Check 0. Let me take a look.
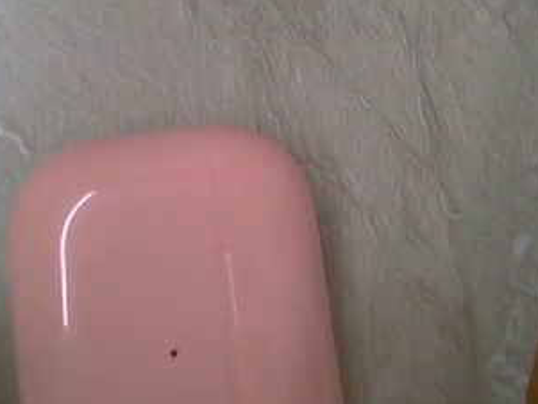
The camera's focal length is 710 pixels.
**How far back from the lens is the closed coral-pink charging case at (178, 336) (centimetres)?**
9.6 cm.

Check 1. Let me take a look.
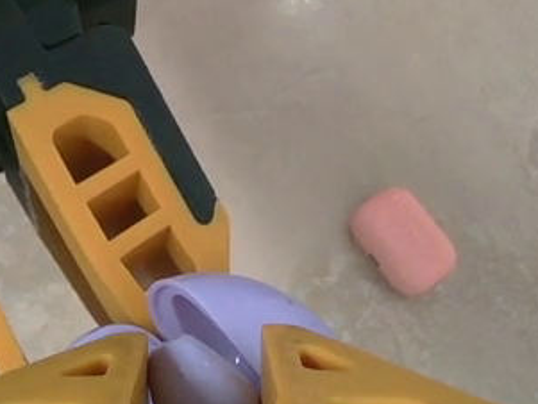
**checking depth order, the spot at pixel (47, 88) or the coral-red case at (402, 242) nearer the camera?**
The spot at pixel (47, 88).

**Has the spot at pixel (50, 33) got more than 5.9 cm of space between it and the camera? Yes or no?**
Yes.

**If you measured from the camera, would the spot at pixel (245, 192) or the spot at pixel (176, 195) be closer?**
The spot at pixel (176, 195).

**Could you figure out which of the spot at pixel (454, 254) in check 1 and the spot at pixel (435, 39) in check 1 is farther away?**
The spot at pixel (435, 39) in check 1.

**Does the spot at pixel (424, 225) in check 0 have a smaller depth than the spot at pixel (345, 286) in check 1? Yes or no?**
Yes.

